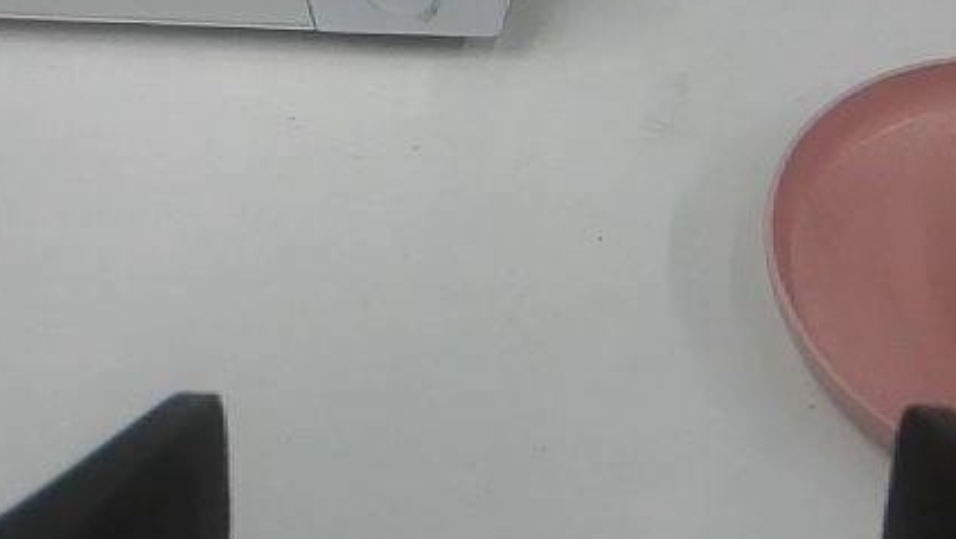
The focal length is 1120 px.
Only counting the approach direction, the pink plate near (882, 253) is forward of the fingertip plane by 11.8 in.
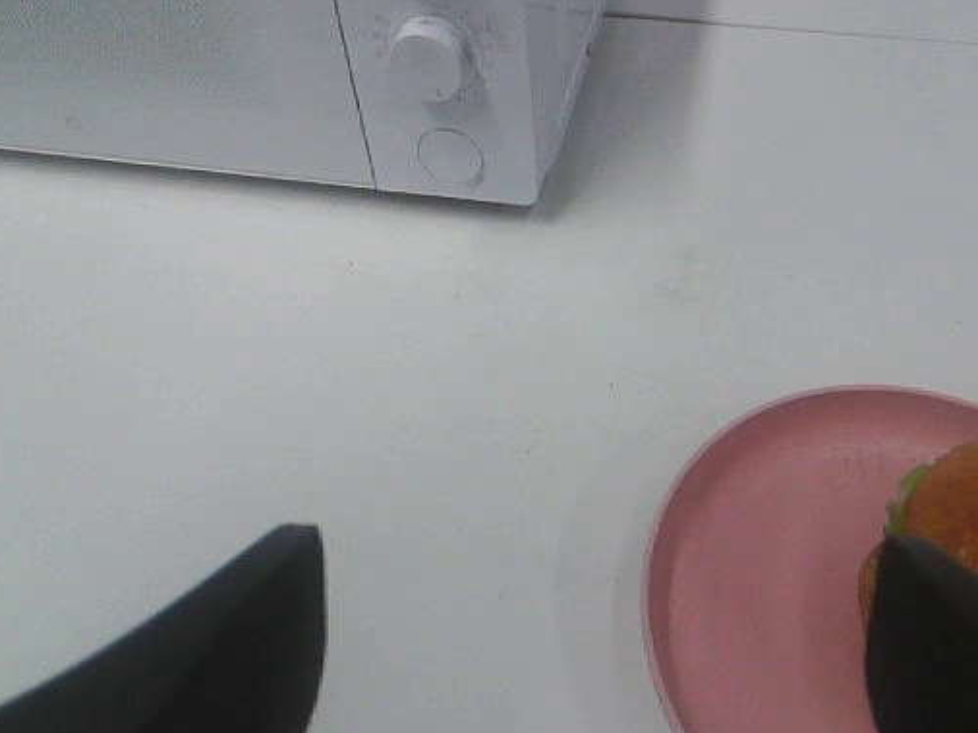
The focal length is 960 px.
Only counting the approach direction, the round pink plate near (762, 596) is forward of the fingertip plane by 8.6 in.
